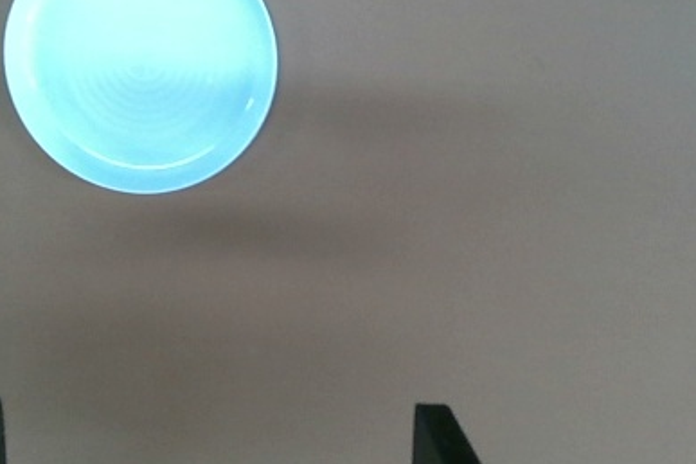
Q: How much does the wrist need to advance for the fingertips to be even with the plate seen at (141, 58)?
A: 13 in
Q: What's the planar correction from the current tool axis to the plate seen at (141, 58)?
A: 3 in left and 4 in up
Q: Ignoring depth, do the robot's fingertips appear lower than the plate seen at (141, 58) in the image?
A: yes
